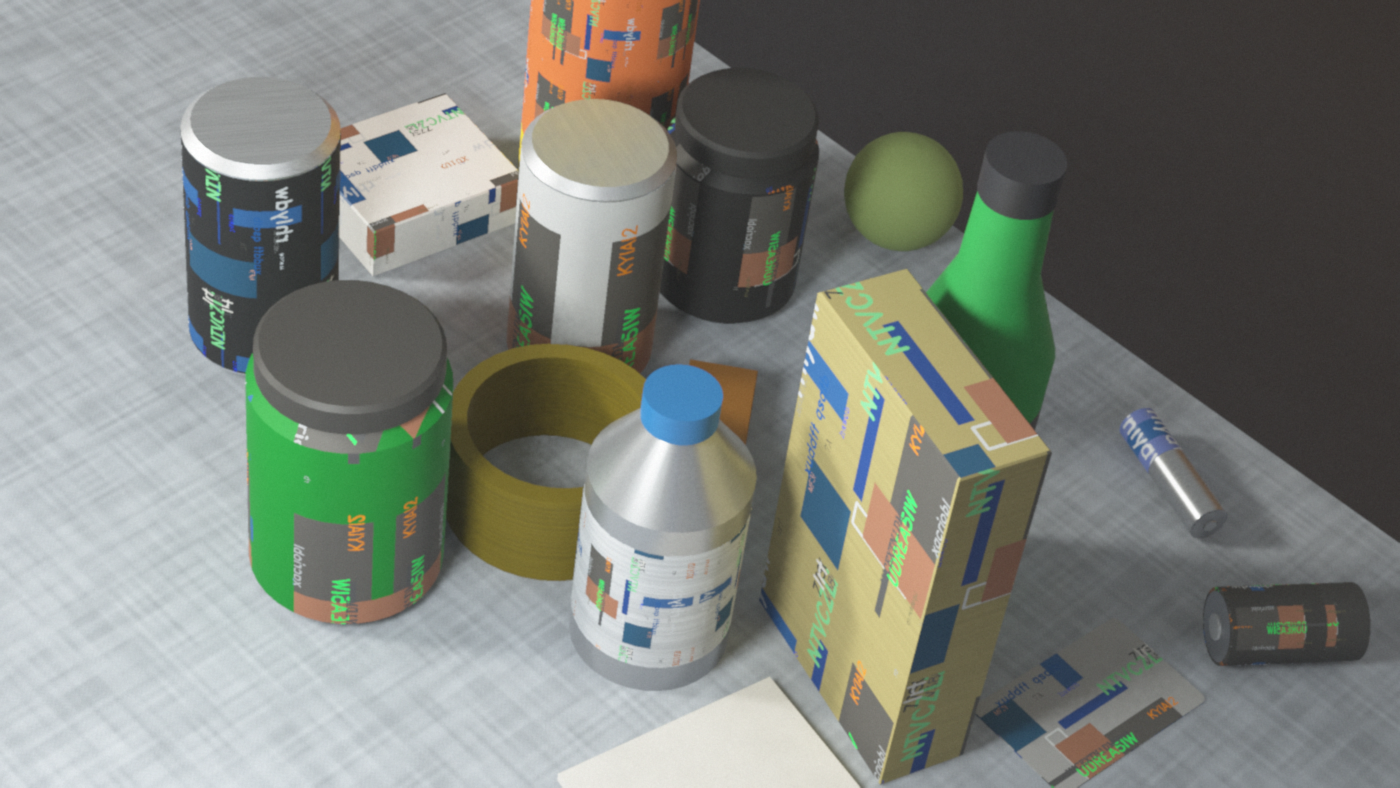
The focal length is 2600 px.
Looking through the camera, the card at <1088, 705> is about 1066 mm away.
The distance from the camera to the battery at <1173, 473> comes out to 1144 mm.
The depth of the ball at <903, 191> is 1214 mm.
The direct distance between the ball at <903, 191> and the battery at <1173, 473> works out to 186 mm.
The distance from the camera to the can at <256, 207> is 1073 mm.
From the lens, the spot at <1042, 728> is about 1054 mm away.
